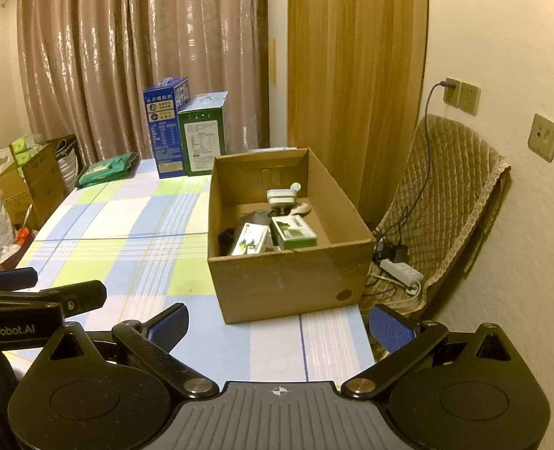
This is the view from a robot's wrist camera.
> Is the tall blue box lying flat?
No, it's standing upright
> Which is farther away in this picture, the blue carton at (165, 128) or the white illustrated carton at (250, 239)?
Looks like the blue carton.
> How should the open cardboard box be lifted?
Support it from underneath with both sides held and keep it level so the items inside don't spill.
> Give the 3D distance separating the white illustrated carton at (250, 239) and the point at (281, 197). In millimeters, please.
Straight line: 189 mm.
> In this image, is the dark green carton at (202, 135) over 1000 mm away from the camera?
No.
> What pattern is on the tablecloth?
Pastel checks
